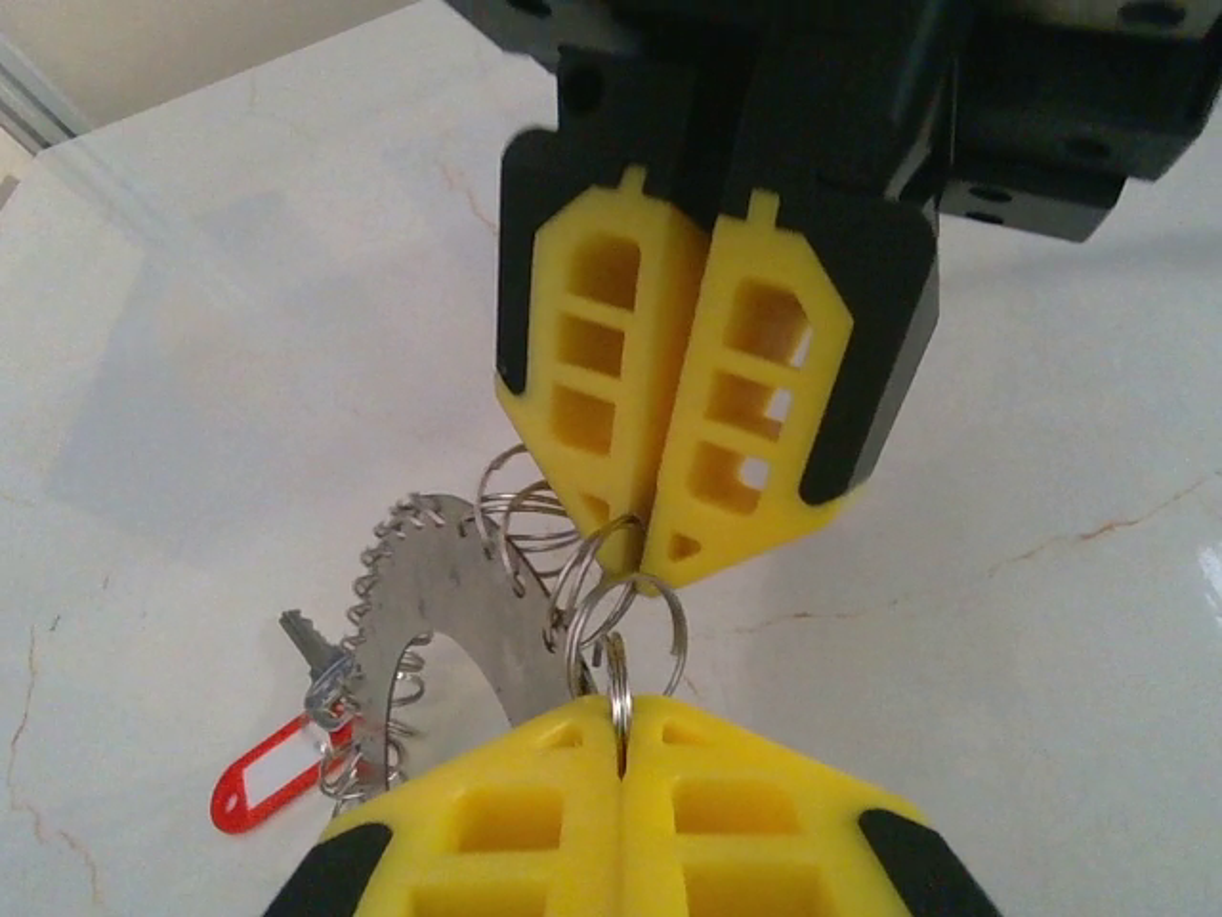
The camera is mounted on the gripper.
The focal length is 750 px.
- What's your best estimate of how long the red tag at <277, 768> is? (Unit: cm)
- About 3.8 centimeters, I think.
